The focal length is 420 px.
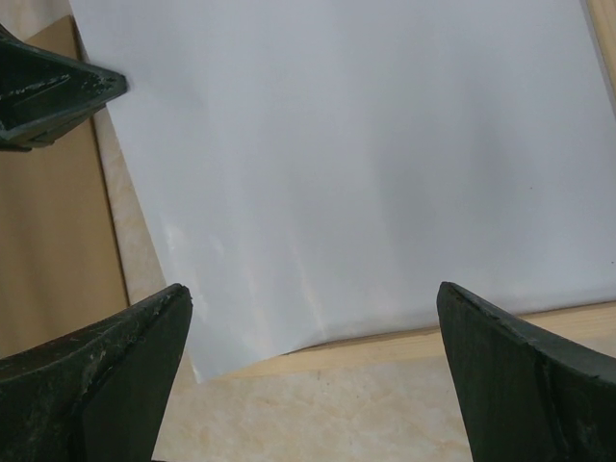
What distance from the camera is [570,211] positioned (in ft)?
0.703

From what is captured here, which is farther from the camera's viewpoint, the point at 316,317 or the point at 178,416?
the point at 178,416

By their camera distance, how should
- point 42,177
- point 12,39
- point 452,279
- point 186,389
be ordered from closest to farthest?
point 452,279, point 12,39, point 186,389, point 42,177

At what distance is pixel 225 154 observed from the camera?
32.7cm

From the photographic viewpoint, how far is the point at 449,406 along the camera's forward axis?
267 millimetres

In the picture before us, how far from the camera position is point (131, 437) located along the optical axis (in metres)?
0.104

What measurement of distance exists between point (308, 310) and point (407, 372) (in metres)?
0.081

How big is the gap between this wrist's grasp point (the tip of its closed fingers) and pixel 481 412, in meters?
0.066

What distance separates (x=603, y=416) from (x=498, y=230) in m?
0.188

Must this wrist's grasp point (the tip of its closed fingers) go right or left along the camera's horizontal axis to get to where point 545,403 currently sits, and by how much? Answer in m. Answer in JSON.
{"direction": "right", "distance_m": 0.043}

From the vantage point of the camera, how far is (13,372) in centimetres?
7.4

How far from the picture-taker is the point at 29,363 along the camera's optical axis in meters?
0.081

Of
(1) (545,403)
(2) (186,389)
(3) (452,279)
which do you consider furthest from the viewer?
(2) (186,389)

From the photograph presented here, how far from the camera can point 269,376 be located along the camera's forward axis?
0.344 m

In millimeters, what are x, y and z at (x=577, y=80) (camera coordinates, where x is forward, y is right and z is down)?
(204, 137, -76)

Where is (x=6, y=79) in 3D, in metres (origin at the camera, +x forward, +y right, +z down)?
(0.274, -0.194, -0.098)

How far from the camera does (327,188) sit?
28.9cm

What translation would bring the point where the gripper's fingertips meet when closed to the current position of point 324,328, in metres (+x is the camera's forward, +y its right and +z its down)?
(0.152, 0.010, 0.049)

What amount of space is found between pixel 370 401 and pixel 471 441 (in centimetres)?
19.4

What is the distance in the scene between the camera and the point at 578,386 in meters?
0.067

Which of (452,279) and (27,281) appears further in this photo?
(27,281)

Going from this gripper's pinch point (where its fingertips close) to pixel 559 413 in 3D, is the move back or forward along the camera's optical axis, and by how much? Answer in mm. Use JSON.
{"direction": "back", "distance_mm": 77}

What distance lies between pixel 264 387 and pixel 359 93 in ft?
0.801

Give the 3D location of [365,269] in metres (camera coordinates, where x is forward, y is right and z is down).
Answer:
(0.281, 0.039, 0.026)

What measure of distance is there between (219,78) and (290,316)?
0.616 ft

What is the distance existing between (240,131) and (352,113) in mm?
94

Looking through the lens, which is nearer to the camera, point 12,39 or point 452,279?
point 452,279
